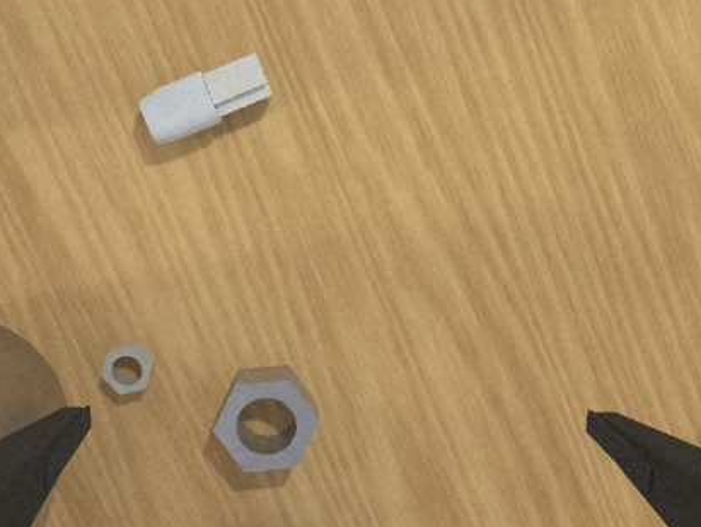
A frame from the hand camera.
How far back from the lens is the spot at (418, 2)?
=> 21.8 cm
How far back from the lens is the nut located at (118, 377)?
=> 22.7 cm
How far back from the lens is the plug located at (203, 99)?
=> 20.7 cm
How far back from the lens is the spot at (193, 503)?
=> 24.0 cm
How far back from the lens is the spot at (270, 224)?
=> 22.6 cm
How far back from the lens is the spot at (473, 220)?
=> 23.0 cm
